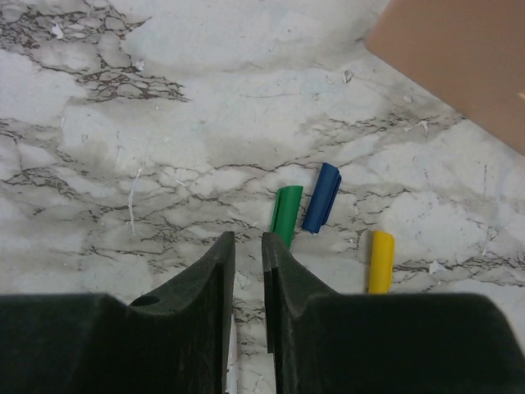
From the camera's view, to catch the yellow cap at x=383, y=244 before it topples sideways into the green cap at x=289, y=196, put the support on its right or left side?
left
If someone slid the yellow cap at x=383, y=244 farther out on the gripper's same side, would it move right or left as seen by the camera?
right
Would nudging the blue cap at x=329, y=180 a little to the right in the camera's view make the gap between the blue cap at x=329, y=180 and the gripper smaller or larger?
larger
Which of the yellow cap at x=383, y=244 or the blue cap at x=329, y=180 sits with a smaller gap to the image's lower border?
the yellow cap
